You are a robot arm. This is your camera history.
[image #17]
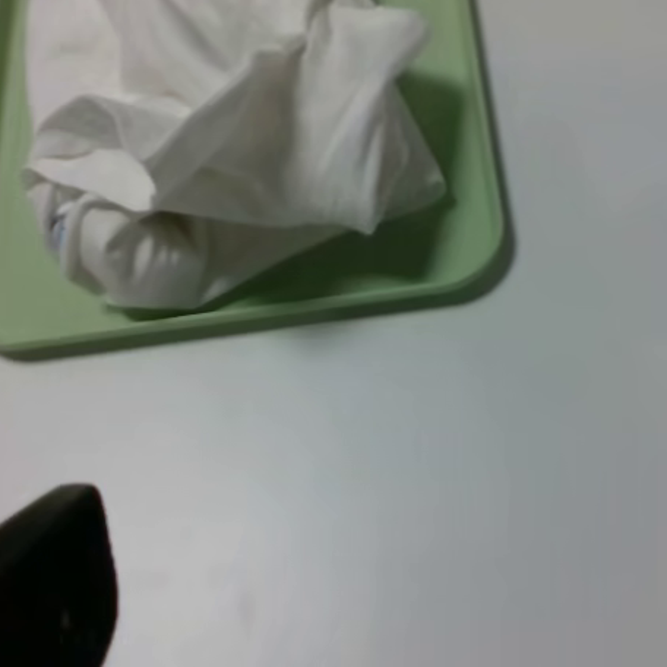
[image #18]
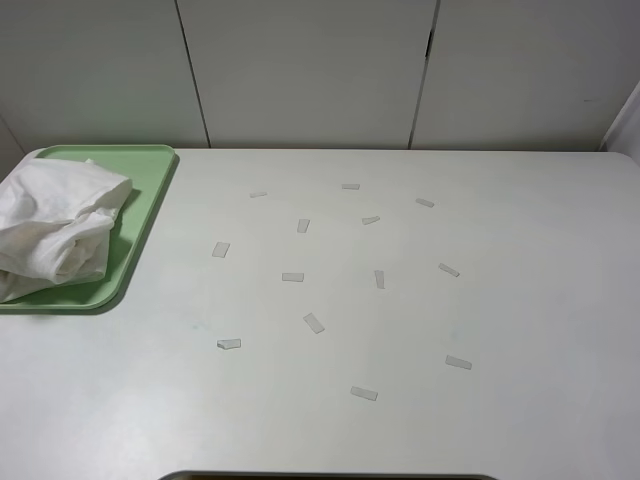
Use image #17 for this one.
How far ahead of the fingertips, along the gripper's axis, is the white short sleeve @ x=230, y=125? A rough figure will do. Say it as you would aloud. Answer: twenty-two centimetres
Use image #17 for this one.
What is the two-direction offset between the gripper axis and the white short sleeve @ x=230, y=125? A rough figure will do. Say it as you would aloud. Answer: eight centimetres left / one centimetre up
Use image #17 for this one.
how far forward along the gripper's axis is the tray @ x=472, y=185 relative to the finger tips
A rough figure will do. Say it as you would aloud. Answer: thirty-one centimetres
